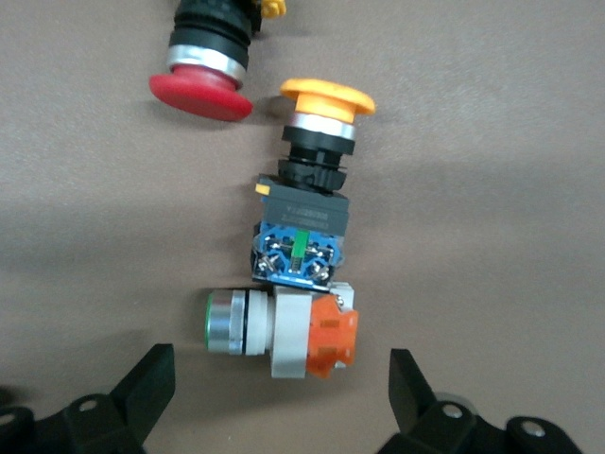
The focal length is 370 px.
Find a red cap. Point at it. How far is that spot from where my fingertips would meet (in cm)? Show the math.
Where the fingertips would meet: pixel (282, 369), depth ≈ 16.4 cm
Red cap: pixel (198, 90), depth ≈ 12.9 cm
Ahead = object depth - fingertip depth = 12.9 - 16.4 = -3.5 cm
Right of the fingertips ≈ -2.7 cm
Down from the fingertips ≈ -11.2 cm
Straight-line distance = sqrt(ahead^2 + right^2 + down^2) = sqrt((-3.5)^2 + (-2.7)^2 + (-11.2)^2) = 12.0 cm
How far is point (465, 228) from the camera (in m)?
0.18
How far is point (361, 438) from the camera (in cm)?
19.2
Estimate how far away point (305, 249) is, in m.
0.14
